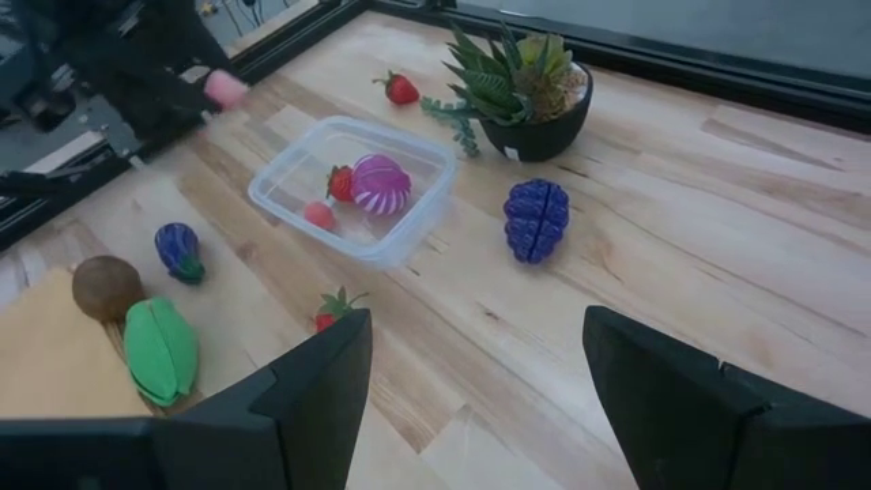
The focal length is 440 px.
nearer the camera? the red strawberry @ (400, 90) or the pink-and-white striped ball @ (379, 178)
The pink-and-white striped ball
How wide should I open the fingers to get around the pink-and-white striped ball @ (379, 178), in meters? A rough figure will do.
0.05 m
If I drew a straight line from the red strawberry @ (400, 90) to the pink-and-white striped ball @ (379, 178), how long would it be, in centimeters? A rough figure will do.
17 cm
